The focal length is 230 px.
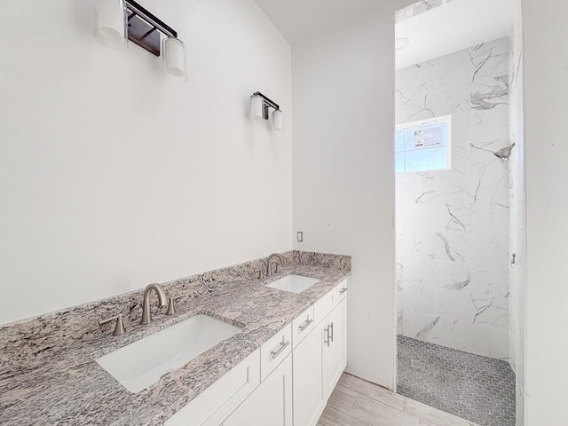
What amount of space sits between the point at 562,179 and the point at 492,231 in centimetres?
112

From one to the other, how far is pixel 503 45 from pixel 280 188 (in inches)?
95.0

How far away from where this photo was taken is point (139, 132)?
1.05m

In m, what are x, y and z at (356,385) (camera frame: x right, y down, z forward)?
(0.58, 1.38, 1.80)

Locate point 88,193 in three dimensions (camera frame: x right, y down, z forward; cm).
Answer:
(-77, -8, 89)

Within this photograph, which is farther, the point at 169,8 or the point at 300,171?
the point at 300,171

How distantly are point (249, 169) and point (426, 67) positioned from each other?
89.2 inches

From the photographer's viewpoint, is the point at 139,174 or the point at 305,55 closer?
the point at 139,174

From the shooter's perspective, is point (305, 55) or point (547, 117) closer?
point (547, 117)

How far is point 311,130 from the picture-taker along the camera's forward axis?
2.12 m

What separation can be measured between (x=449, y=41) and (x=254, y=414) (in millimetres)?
3182

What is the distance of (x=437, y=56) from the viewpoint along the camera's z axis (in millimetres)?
2322

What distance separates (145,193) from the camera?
42.2 inches

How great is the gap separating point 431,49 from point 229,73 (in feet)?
6.80

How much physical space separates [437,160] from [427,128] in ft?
1.23

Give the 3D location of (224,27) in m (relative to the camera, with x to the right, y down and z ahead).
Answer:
(-0.40, -1.25, 1.51)

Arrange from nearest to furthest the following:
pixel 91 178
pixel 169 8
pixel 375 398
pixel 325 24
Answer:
1. pixel 91 178
2. pixel 169 8
3. pixel 375 398
4. pixel 325 24

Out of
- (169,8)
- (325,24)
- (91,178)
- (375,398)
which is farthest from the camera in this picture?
(325,24)

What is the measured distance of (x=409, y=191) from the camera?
8.26 feet

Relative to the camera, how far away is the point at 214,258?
56.2 inches

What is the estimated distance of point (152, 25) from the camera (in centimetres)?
104

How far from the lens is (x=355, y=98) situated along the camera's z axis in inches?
75.3

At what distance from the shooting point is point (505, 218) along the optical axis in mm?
2061
